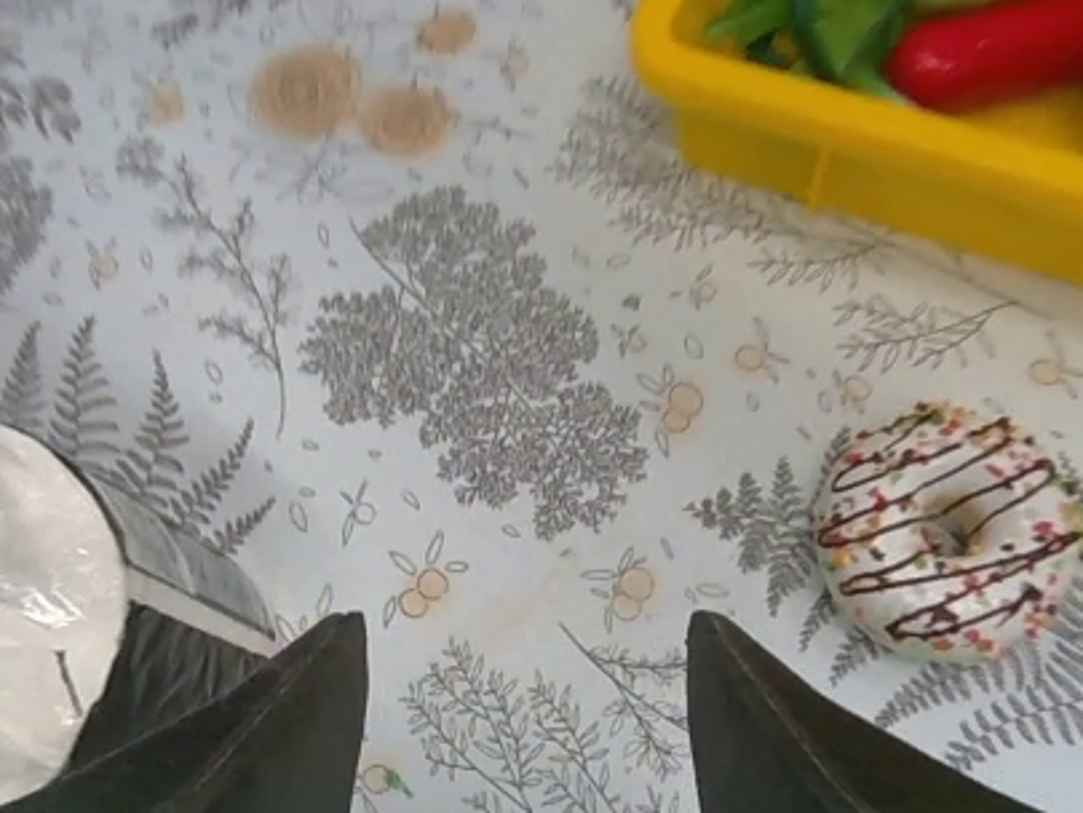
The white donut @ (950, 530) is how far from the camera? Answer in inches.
Maybe 10.9 in.

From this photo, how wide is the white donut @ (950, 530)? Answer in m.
It measures about 0.068 m.

